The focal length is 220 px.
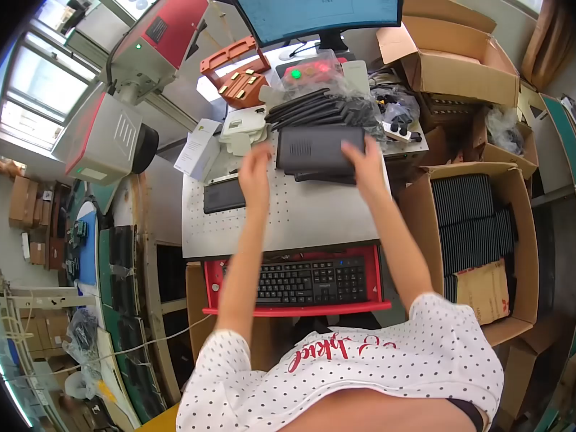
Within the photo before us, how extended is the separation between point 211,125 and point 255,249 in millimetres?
465

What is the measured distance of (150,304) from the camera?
823mm

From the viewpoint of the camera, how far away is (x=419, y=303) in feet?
0.93

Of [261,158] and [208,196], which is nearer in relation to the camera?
[261,158]

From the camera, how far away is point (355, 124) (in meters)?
0.53

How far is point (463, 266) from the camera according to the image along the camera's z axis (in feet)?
2.02

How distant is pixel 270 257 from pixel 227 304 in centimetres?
30.7

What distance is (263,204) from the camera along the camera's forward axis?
0.36 meters

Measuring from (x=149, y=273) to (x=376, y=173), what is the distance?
100.8cm

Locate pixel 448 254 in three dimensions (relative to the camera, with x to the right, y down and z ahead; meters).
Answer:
(0.578, 0.133, 0.633)

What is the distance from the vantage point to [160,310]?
2.802 ft

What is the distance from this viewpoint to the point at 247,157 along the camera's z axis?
1.217ft

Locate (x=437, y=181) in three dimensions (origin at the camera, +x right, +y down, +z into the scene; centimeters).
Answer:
(51.3, -12.5, 63.2)

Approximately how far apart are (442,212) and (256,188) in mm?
642

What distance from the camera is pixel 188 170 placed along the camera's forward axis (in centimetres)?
61.5

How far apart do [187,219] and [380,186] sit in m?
0.59

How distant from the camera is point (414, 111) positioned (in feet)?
2.55

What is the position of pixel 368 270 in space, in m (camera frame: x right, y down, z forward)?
(0.227, 0.155, 0.583)

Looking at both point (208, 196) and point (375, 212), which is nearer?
point (375, 212)

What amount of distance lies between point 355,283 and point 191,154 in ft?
2.02
